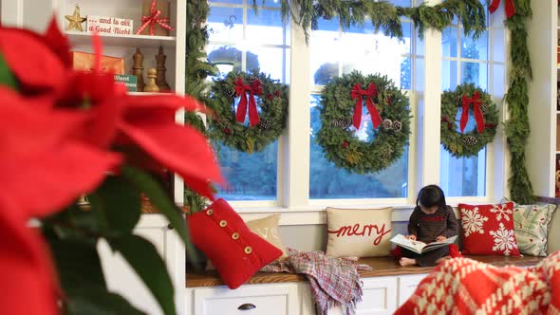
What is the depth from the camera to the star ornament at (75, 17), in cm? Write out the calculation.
Opposite edges: (77, 4), (77, 31)
True size parallel to the image plane ~ 14.6 cm
Apparent size = 31 - 4 = 27 px
Focal length ~ 520 px
Distance = focal length * true size / apparent size = 520 * 14.6 / 27 = 281.2 cm
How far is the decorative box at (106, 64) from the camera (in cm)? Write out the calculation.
Opposite edges: (72, 59), (124, 66)
True size parallel to the image plane ~ 28.5 cm
Apparent size = sqrt((124 - 72)**2 + (66 - 59)**2) = 52 px
Distance = focal length * true size / apparent size = 520 * 28.5 / 52 = 285.0 cm
